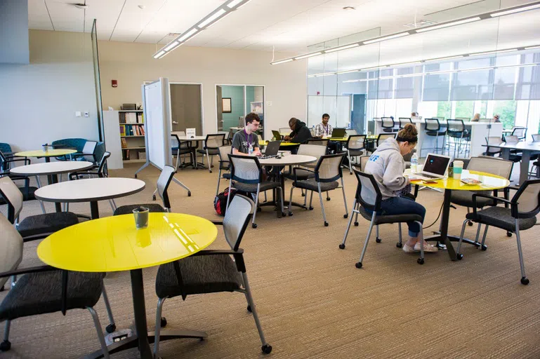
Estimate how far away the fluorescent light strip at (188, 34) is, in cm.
694.5
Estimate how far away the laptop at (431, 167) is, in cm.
368.6
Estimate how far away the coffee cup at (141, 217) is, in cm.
210.7
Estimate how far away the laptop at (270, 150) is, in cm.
507.8
